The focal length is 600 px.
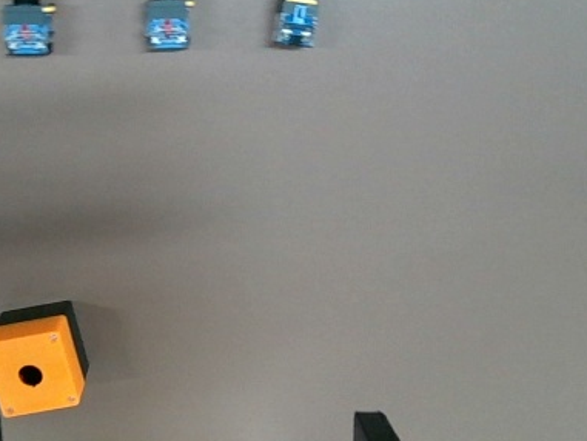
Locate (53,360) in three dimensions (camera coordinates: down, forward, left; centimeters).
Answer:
(12.4, 51.0, 21.3)

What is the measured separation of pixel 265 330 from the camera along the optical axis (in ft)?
1.98

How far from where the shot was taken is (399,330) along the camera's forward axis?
0.63m

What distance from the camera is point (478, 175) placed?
1.926ft

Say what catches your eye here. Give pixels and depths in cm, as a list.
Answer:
- button (25,3): 45.0 cm

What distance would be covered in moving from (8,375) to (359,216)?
1.163 ft

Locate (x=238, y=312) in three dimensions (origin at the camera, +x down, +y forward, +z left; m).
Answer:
(0.091, 0.593, 0.056)

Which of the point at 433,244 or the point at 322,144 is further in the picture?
the point at 433,244

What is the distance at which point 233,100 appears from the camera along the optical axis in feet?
1.73

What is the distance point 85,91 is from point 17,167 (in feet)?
0.31

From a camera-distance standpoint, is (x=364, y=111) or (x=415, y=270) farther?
(x=415, y=270)

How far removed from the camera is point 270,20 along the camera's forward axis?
20.04 inches

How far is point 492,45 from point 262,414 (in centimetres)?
42.5

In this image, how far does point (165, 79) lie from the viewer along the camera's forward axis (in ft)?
1.67

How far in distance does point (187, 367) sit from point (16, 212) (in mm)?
230

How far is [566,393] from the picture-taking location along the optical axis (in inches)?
27.06

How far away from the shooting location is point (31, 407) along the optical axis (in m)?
0.52

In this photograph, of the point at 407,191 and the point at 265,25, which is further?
the point at 407,191
